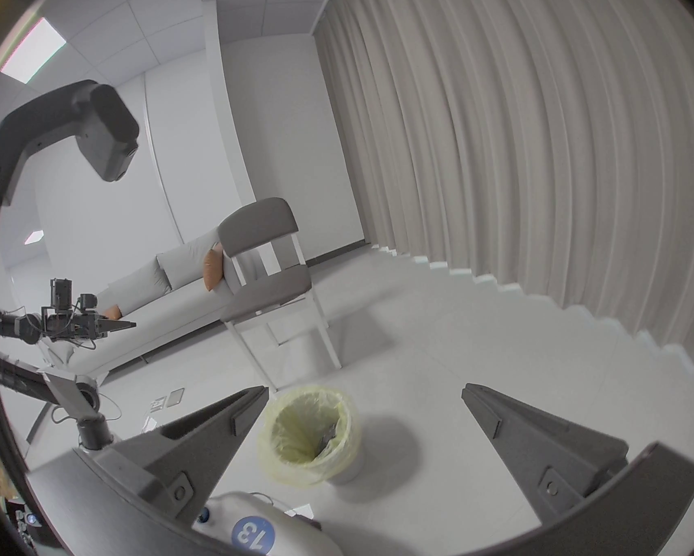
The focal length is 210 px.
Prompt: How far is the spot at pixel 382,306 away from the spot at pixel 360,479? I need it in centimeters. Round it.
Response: About 95 cm.

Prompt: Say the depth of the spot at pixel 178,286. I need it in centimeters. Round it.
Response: The camera is 178 cm from the spot at pixel 178,286.

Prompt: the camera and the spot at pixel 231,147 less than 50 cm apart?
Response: Nope.

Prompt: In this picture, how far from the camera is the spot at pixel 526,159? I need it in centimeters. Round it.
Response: About 67 cm from the camera.

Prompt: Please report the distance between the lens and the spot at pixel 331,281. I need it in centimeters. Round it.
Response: It's 192 cm away.

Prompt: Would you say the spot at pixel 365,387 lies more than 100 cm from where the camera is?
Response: Nope.

